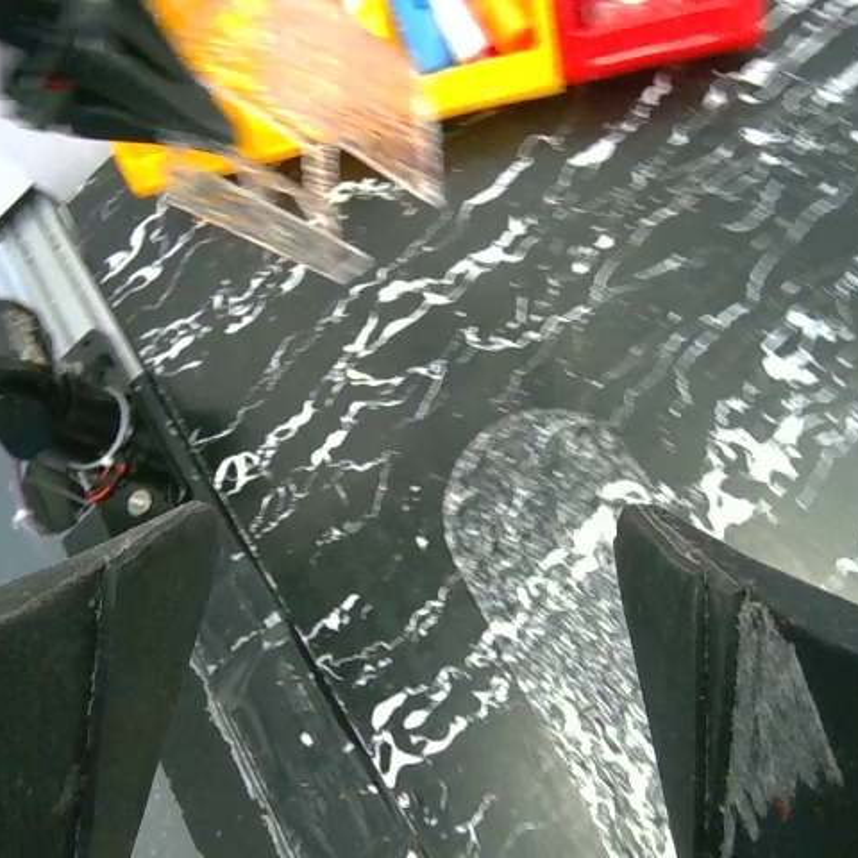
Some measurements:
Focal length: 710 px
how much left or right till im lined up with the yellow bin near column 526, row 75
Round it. right 6 cm
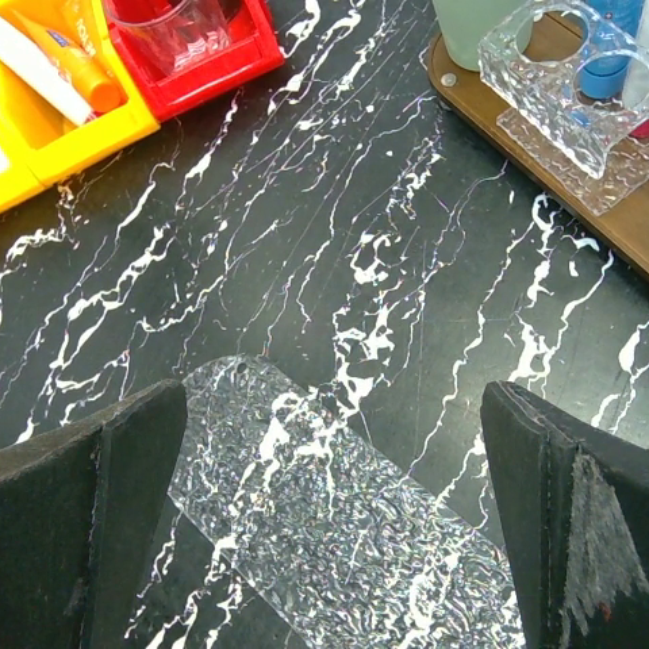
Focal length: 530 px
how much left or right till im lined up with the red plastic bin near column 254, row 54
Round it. left 7 cm
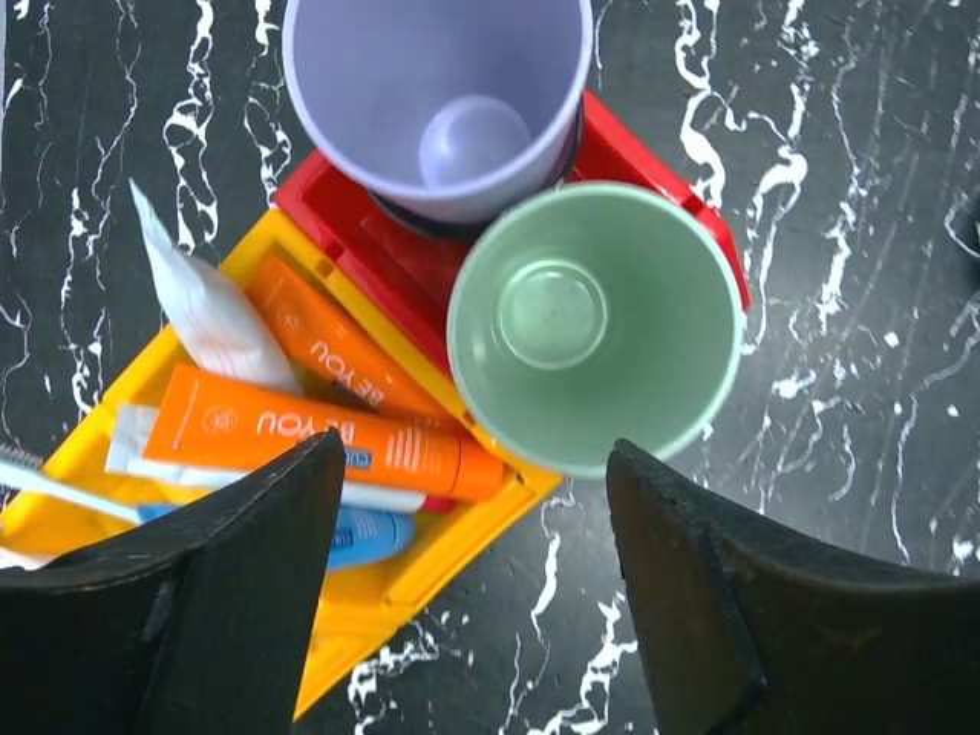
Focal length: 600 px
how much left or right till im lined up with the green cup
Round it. right 6 cm
